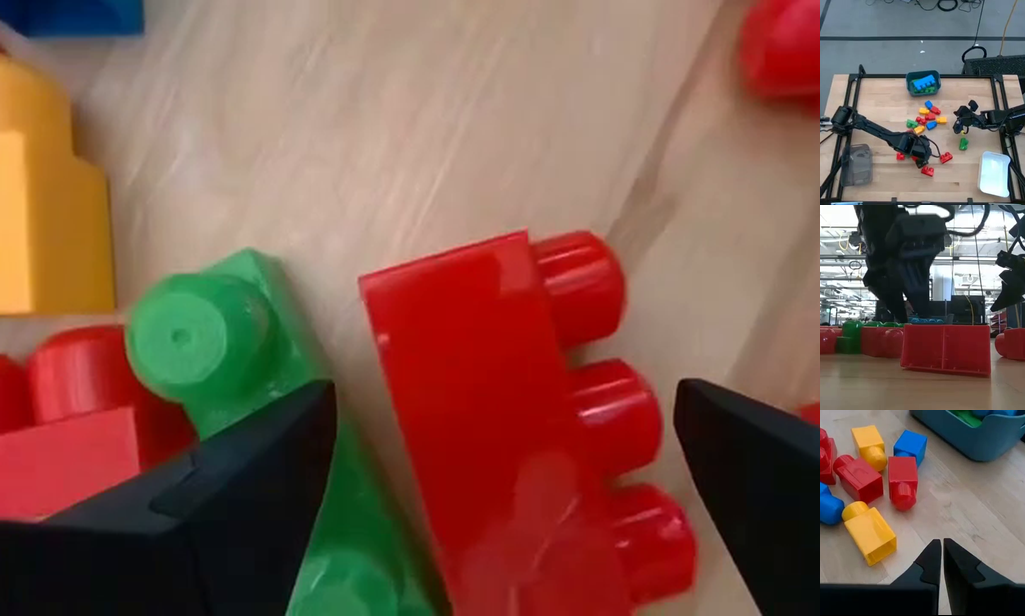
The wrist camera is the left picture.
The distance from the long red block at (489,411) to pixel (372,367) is 4.3 cm.
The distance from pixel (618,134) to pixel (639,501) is 9.5 cm.
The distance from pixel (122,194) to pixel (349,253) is 6.2 cm.
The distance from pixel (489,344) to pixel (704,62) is 10.4 cm.
